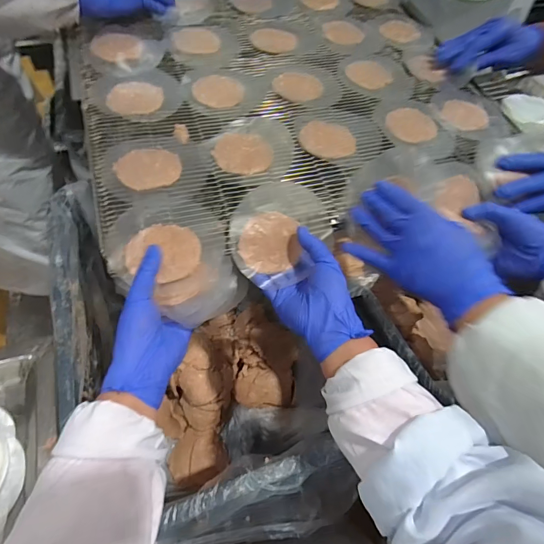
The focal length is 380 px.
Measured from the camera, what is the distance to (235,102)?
0.54 meters

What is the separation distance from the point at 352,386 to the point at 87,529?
218 millimetres

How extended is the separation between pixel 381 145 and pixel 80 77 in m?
0.43

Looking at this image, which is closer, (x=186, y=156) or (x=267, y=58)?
(x=186, y=156)

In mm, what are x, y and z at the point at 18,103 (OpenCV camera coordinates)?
(-485, -323, 726)

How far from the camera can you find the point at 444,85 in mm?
612

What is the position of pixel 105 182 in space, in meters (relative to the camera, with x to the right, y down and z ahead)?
(-0.192, -0.103, 0.437)

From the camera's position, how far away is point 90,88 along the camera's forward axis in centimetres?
52.7

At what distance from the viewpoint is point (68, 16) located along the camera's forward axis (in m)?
0.54

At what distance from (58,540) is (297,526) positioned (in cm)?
26.0

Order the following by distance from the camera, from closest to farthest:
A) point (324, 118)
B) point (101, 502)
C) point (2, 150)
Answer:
point (101, 502) < point (324, 118) < point (2, 150)

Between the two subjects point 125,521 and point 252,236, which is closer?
point 125,521

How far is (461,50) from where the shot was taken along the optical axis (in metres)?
0.61

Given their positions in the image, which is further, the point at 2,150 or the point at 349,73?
the point at 2,150

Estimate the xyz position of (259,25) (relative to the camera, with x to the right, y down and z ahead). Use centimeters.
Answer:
(-2.1, -42.1, 64.9)

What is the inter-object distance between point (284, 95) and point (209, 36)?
17.6cm

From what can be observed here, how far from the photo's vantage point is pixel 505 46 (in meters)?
0.61

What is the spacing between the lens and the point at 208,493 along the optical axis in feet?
1.25

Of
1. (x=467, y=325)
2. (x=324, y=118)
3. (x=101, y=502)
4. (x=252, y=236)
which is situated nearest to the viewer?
(x=101, y=502)

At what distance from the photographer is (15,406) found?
494 millimetres

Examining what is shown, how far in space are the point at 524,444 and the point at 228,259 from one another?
0.31 metres

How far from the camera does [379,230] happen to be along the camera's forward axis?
0.41 metres

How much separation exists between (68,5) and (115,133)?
218 mm
